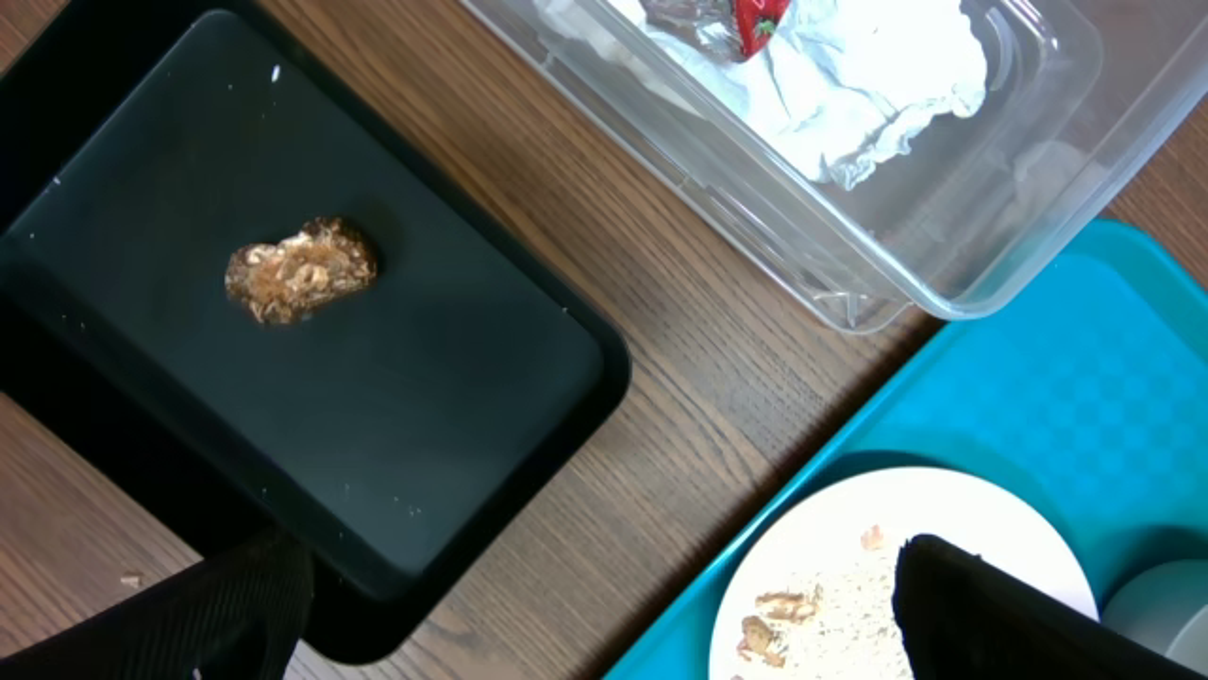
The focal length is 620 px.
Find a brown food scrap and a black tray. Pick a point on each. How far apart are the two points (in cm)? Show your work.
Brown food scrap: at (287, 276), depth ≈ 27.2 cm
Black tray: at (374, 425), depth ≈ 29.6 cm
Gap across the image ≈ 7.6 cm
Depth gap = 29.6 - 27.2 = 2.4 cm
Distance = √(gap across the image² + depth gap²) = √(7.6² + 2.4²) = 8.0 cm
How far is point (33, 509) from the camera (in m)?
0.290
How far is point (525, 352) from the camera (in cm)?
29.8
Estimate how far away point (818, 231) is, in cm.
22.1
